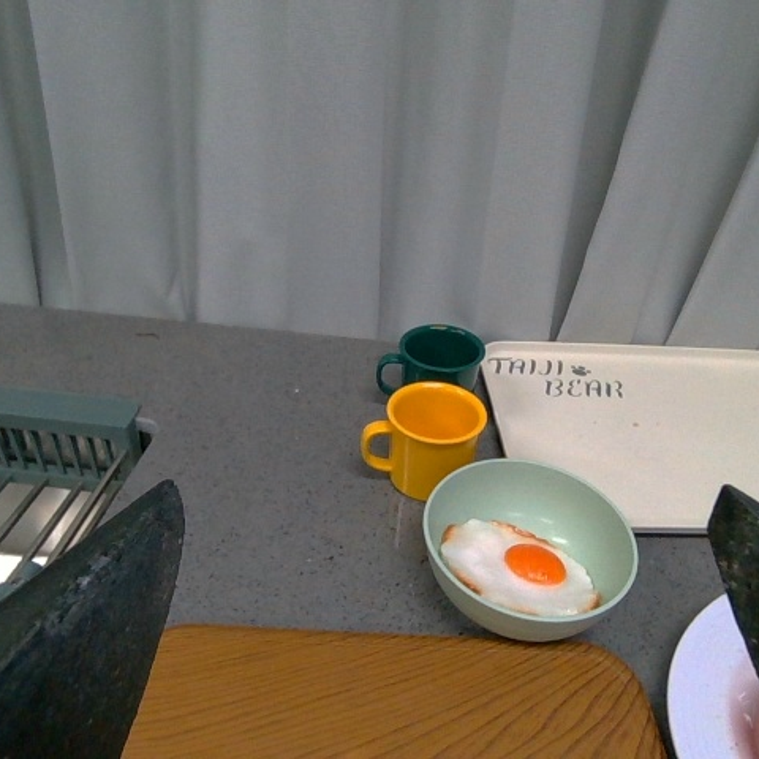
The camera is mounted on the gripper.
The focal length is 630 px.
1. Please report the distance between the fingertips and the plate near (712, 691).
Roughly 33.0 cm
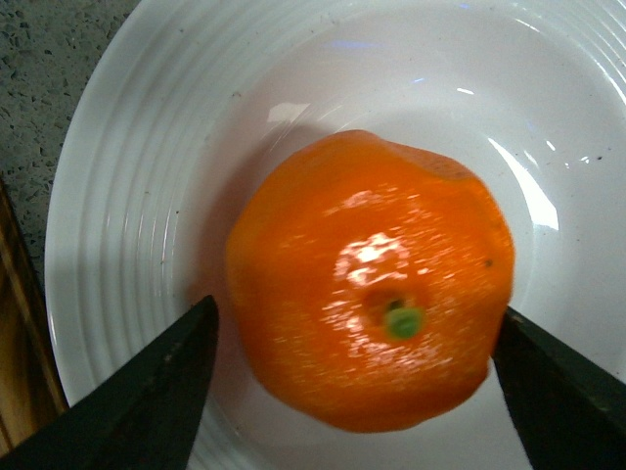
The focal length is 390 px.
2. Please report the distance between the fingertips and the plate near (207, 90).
Roughly 6.8 cm
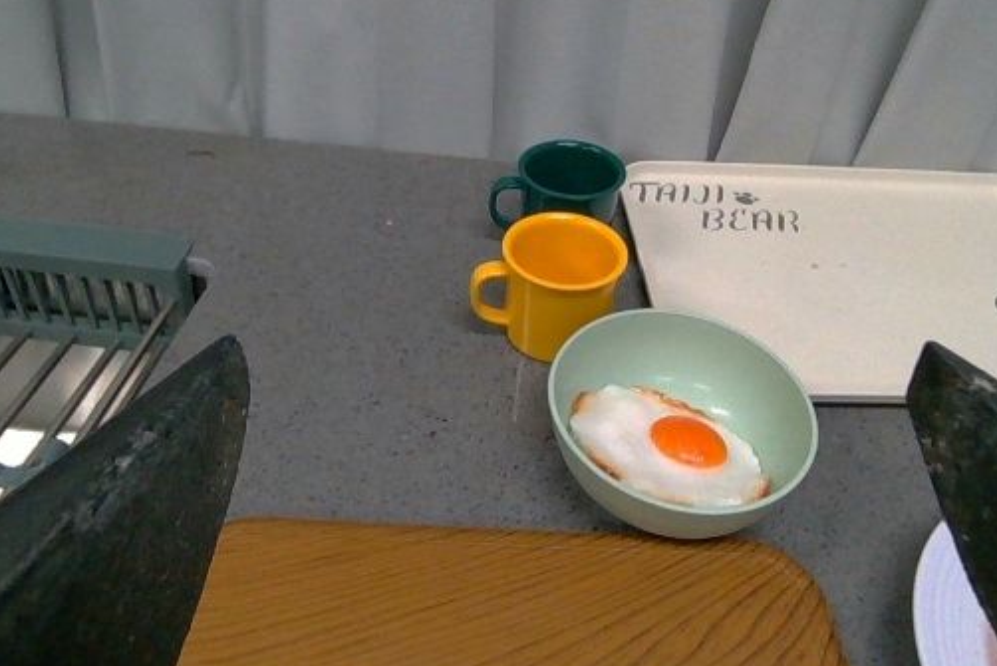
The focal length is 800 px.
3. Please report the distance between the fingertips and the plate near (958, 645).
Roughly 32.8 cm
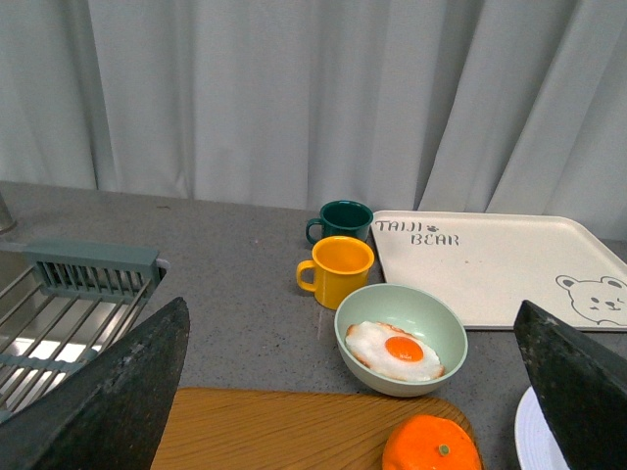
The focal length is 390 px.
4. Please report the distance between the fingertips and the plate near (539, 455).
Roughly 32.9 cm
